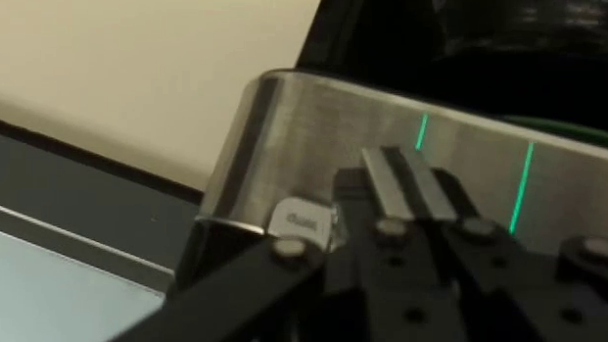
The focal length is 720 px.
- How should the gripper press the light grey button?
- Gently, straight in, with one fingertip.
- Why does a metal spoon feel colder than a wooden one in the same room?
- Metal conducts heat away from your hand faster than wood does.
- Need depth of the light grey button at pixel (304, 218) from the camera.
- 0.19m
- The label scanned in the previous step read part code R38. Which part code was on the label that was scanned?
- R38
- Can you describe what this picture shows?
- A dark gripper reaches toward a brushed-metal appliance panel that has a light grey button and two thin green lines on it.
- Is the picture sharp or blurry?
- It is rather blurry, especially around the gripper in the foreground.
